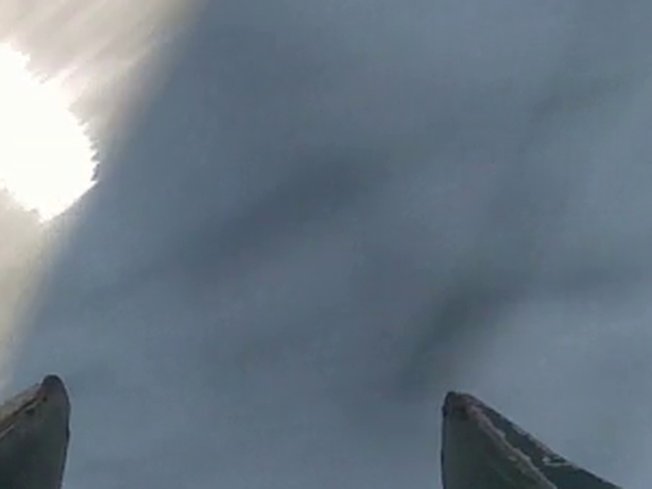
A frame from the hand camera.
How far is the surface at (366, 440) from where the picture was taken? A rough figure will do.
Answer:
About 25 centimetres
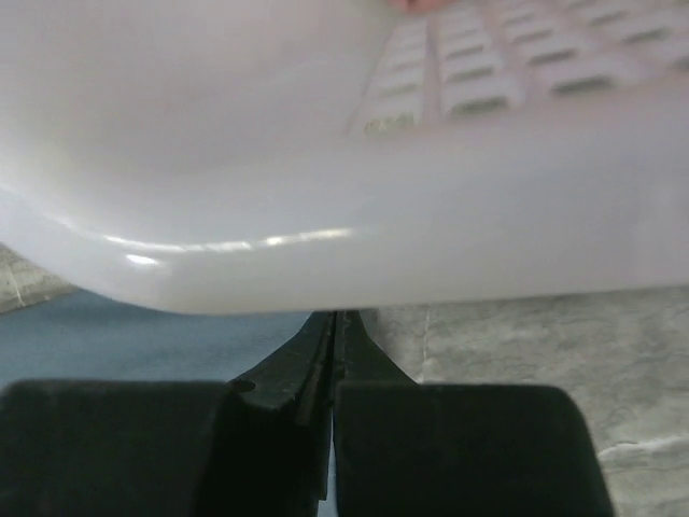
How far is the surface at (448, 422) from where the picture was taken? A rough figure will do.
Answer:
About 3 centimetres
